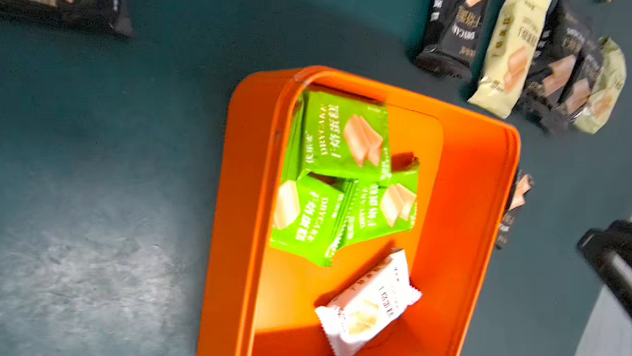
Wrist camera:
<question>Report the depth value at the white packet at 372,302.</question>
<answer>approximately 26 cm</answer>
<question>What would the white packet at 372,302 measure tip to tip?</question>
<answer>approximately 8 cm</answer>
